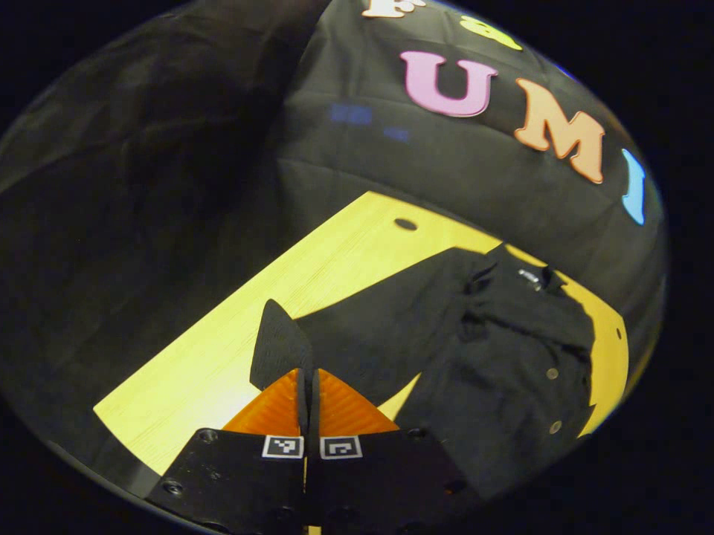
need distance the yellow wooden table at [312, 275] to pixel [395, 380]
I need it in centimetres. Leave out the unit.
16.8
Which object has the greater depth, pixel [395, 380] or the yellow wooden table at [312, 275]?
yellow wooden table at [312, 275]
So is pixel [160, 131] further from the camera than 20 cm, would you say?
Yes.
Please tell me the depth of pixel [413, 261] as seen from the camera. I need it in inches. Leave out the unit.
13.7
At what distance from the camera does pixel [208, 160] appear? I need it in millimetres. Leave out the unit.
429
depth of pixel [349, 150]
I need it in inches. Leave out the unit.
27.4
